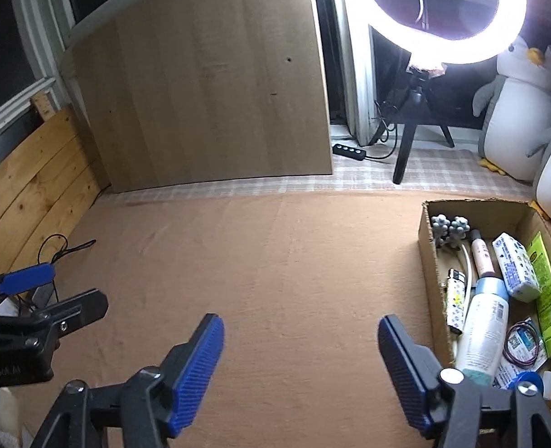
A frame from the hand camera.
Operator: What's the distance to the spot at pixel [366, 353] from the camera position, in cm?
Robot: 25.6cm
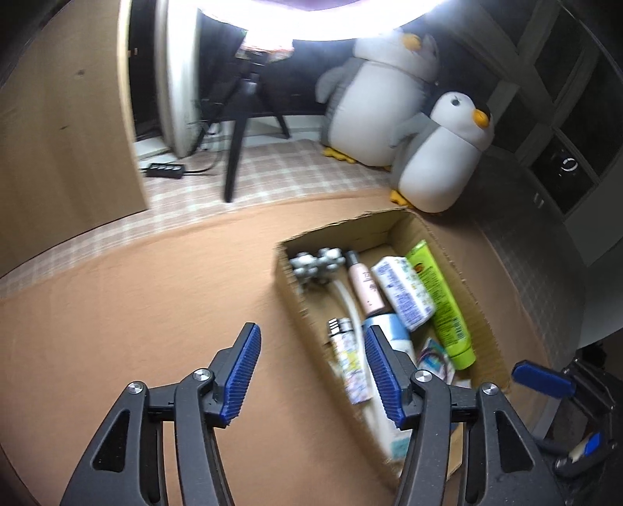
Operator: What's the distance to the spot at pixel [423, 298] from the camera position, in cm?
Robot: 24.1cm
